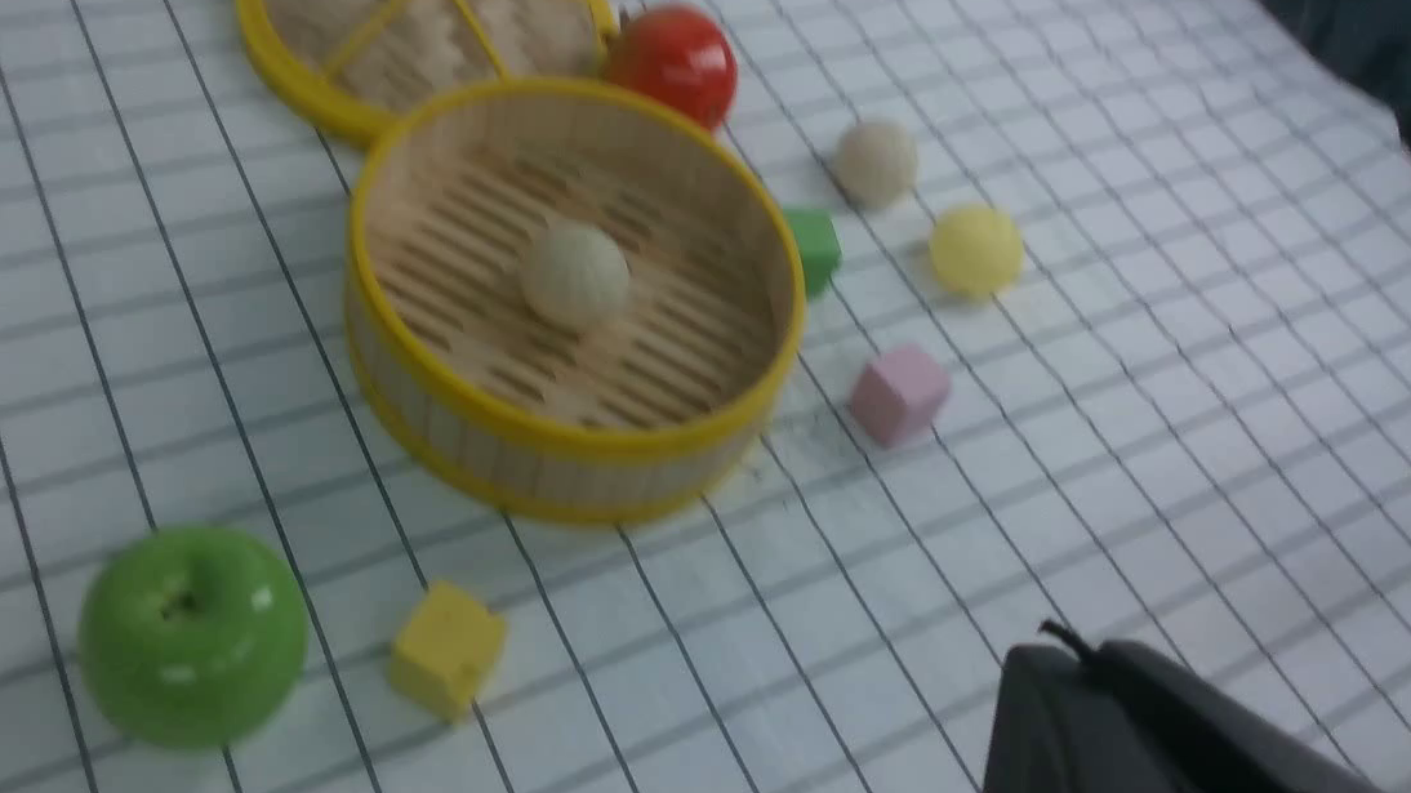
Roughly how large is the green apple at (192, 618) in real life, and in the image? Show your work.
Actual size ≈ 7.9 cm
Endpoints: (192, 526), (192, 748)
Size in pixels = 748 − 526 = 222 px
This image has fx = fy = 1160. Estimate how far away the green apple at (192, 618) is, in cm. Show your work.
Depth = focal length × actual size ÷ size in pixels = 1160 × 7.9 ÷ 222 = 41.3 cm
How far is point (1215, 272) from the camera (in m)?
0.76
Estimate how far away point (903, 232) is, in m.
0.71
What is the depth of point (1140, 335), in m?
0.71
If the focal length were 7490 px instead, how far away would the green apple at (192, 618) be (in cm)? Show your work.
Depth = focal length × actual size ÷ size in pixels = 7490 × 7.9 ÷ 222 = 266.5 cm
